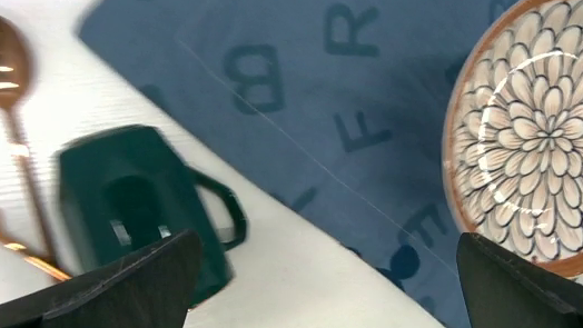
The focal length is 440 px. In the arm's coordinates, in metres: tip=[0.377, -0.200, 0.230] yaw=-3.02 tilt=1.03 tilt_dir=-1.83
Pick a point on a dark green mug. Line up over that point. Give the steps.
Dark green mug: at (128, 189)
Where the gripper would land: (214, 224)
Gap right in the image ~ -0.051 m
Gap up in the image ~ 0.020 m
Image right, in the arm's axes = (cos(yaw), sin(yaw)) = (cos(-3.02), sin(-3.02)) = (-0.993, -0.121)
Image up, in the arm's axes = (-sin(yaw), cos(yaw)) = (0.121, -0.993)
Move = gap right * image right + gap up * image up = -0.051 * (-0.993, -0.121) + 0.020 * (0.121, -0.993) = (0.053, -0.014) m
New position = tip + move = (0.377, -0.200) + (0.053, -0.014) = (0.430, -0.214) m
Length of the move = sqrt(0.053**2 + (-0.014)**2) = 0.055 m
Lined up before the move (within 0.02 m)? 0.055 >= 0.02, so no
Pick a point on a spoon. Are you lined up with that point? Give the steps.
Spoon: at (11, 56)
Where the gripper would land: (214, 224)
Gap right in the image ~ -0.111 m
Gap up in the image ~ 0.099 m
Image right, in the arm's axes = (cos(yaw), sin(yaw)) = (cos(-3.02), sin(-3.02)) = (-0.993, -0.121)
Image up, in the arm's axes = (-sin(yaw), cos(yaw)) = (0.121, -0.993)
Move = gap right * image right + gap up * image up = -0.111 * (-0.993, -0.121) + 0.099 * (0.121, -0.993) = (0.122, -0.085) m
New position = tip + move = (0.377, -0.200) + (0.122, -0.085) = (0.499, -0.285) m
Length of the move = sqrt(0.122**2 + (-0.085)**2) = 0.149 m
Lined up (within 0.02 m)? 0.149 >= 0.02, so no
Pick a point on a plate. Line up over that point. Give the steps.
Plate: at (573, 83)
Where the gripper would land: (214, 224)
Gap right in the image ~ 0.237 m
Gap up in the image ~ 0.104 m
Image right, in the arm's axes = (cos(yaw), sin(yaw)) = (cos(-3.02), sin(-3.02)) = (-0.993, -0.121)
Image up, in the arm's axes = (-sin(yaw), cos(yaw)) = (0.121, -0.993)
Move = gap right * image right + gap up * image up = 0.237 * (-0.993, -0.121) + 0.104 * (0.121, -0.993) = (-0.223, -0.132) m
New position = tip + move = (0.377, -0.200) + (-0.223, -0.132) = (0.154, -0.332) m
Length of the move = sqrt((-0.223)**2 + (-0.132)**2) = 0.259 m
Lined up before the move (within 0.02 m)? 0.259 >= 0.02, so no
